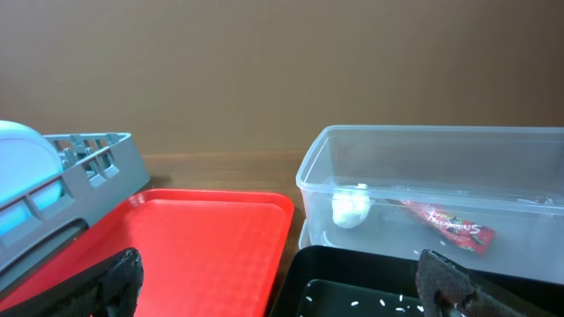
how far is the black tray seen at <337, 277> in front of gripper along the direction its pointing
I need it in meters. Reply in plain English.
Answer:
Along the gripper's pointing direction, the black tray seen at <337, 277> lies ahead of the fingertips by 0.149 m.
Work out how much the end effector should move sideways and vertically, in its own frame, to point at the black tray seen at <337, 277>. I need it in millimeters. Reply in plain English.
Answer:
The in-plane displacement from the gripper axis to the black tray seen at <337, 277> amounts to 61 mm right and 168 mm down.
